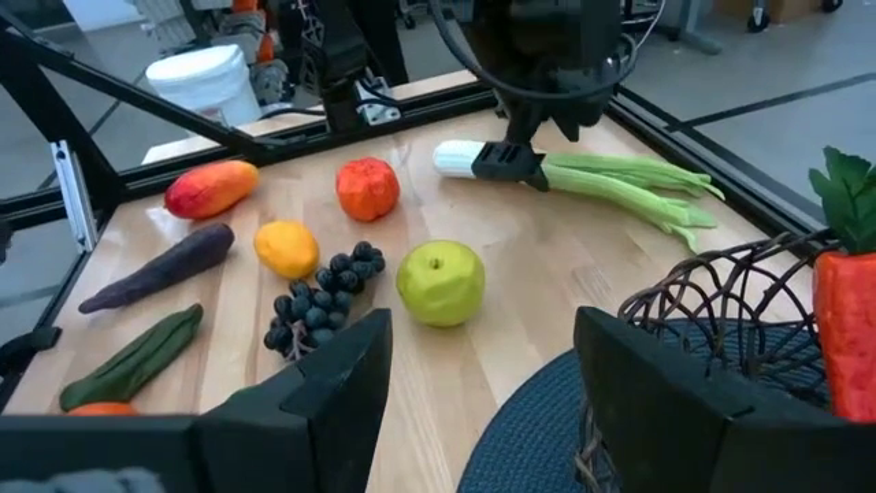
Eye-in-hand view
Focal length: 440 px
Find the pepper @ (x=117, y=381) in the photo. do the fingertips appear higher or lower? higher
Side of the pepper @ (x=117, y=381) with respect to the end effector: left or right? left
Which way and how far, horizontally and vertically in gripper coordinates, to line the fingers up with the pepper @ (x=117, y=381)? left 28.3 cm / down 17.8 cm
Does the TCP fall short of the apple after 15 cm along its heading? yes
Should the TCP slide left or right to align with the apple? left
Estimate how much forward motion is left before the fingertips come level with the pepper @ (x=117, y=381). 20.9 cm
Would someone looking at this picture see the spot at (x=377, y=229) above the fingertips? yes
